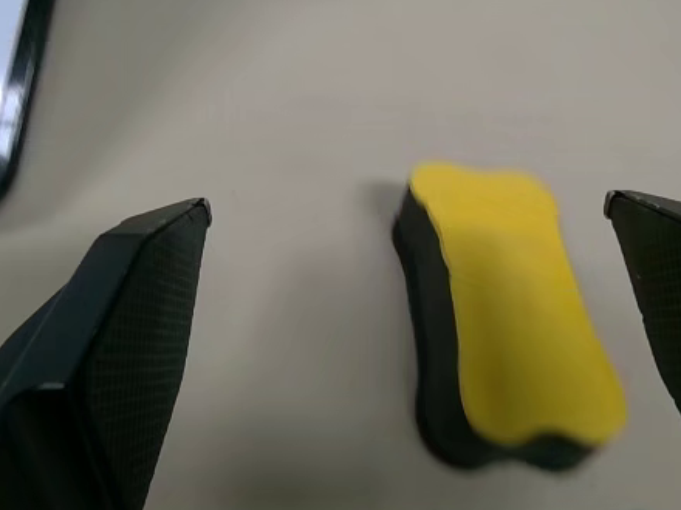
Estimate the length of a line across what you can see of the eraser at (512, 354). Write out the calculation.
True size ~ 7.3 cm
Edges: (488, 171), (527, 462)
Size in the image = sqrt((527 - 488)**2 + (462 - 171)**2) = 294 px
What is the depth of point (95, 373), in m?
0.06
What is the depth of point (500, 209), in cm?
15.9
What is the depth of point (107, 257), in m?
0.07
